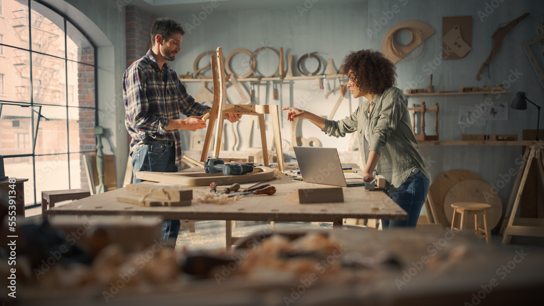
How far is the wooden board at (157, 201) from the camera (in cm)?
151.1
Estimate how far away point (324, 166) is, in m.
1.985
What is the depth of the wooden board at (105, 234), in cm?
86.8
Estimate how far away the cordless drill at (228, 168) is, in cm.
218.4
